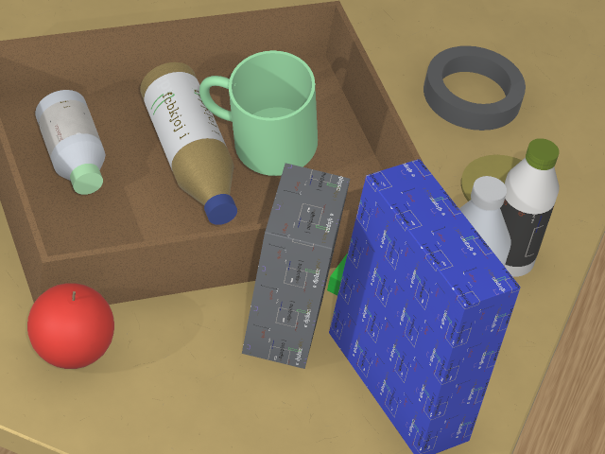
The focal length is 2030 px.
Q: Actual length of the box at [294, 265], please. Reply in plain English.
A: Looks like 0.6 feet.
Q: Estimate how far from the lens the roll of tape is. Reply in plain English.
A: Approximately 7.1 feet.
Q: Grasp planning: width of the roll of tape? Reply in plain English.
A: About 0.3 feet, judging by the image.
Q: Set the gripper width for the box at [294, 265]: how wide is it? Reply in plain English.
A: Around 0.2 feet across.
